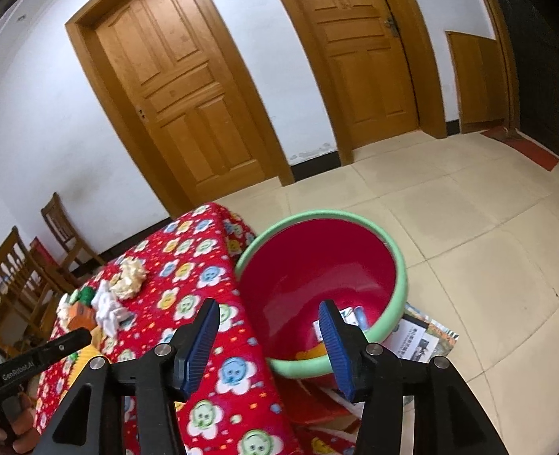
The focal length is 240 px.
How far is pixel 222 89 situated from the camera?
138.4 cm

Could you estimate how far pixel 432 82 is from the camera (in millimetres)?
1231

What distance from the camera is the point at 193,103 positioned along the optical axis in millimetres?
1423

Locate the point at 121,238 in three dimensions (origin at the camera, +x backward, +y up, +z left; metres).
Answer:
(-1.770, -0.080, 1.416)

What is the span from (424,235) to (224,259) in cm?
91.4

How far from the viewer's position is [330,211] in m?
0.351

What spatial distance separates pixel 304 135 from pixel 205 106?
72.2cm

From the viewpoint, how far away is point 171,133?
1527 mm

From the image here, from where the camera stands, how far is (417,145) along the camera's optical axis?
1.489 meters

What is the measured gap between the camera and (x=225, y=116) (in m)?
1.502

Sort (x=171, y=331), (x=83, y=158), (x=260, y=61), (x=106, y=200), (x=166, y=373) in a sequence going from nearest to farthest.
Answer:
1. (x=166, y=373)
2. (x=171, y=331)
3. (x=260, y=61)
4. (x=83, y=158)
5. (x=106, y=200)

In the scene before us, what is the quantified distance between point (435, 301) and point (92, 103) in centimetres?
218.9

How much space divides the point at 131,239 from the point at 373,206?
1909 millimetres

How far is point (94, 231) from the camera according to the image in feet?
5.488

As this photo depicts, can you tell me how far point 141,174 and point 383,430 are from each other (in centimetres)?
181.8

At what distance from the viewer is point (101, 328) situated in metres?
0.289

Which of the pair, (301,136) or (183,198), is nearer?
(301,136)

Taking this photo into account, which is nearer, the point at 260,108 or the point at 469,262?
the point at 469,262

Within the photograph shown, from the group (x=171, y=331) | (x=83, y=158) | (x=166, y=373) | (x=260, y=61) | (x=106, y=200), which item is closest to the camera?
(x=166, y=373)

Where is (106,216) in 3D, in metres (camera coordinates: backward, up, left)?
(-1.617, 0.118, 1.476)

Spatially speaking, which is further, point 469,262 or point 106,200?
point 106,200

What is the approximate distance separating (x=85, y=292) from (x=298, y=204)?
1.200 meters

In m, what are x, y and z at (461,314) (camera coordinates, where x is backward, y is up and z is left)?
(-0.574, -0.275, -0.615)
